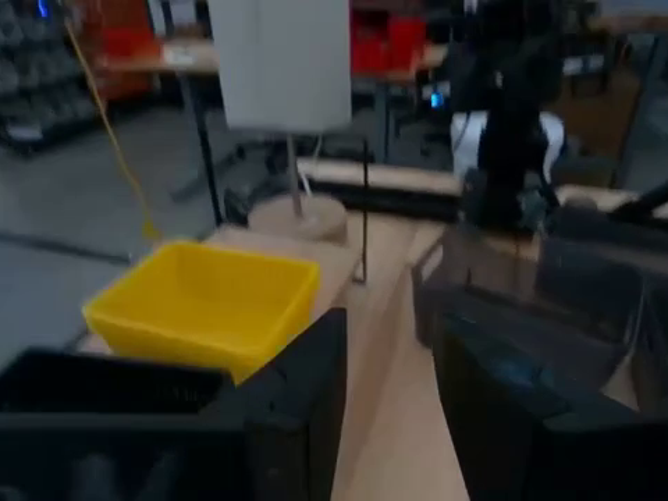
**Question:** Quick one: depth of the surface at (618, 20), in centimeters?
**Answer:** The camera is 170.3 centimeters from the surface at (618, 20).

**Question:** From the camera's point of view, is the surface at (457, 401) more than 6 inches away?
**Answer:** no

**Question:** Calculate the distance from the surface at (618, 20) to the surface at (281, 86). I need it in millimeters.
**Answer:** That's roughly 1828 millimeters.

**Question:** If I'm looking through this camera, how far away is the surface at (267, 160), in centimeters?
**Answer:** Around 312.1 centimeters.

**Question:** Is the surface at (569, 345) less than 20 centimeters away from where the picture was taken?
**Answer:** no

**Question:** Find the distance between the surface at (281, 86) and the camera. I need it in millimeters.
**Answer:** I'd say 504 millimeters.

